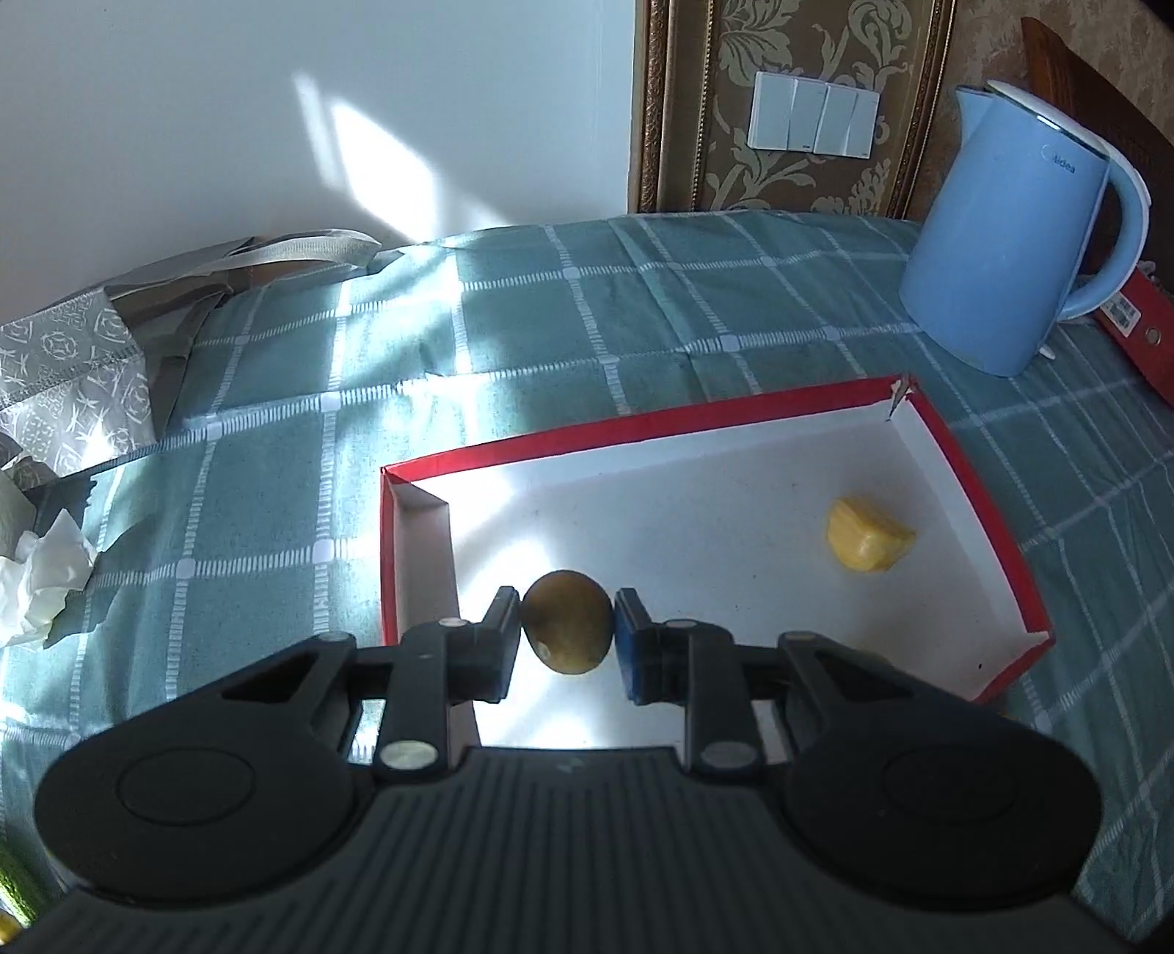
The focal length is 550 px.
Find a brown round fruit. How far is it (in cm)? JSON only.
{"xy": [564, 607], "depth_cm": 13.6}
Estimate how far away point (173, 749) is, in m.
0.051
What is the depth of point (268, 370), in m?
0.346
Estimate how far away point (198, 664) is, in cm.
22.0
